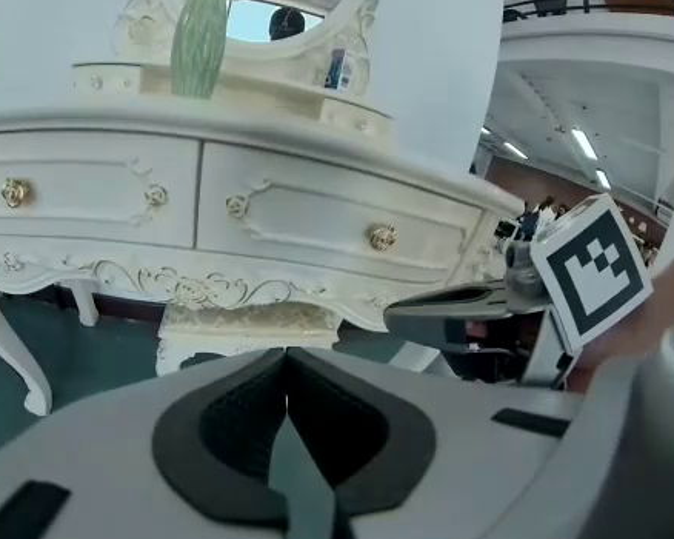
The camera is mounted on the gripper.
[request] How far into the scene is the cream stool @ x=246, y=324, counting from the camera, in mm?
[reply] ~412mm
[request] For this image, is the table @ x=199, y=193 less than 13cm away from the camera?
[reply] no
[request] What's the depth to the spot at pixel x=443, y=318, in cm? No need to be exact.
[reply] ~18cm
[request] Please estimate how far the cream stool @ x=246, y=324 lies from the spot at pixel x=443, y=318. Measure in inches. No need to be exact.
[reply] ~14in
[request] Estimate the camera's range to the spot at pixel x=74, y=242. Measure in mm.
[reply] ~155mm
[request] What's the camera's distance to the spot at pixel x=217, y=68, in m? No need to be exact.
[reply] ~0.17m
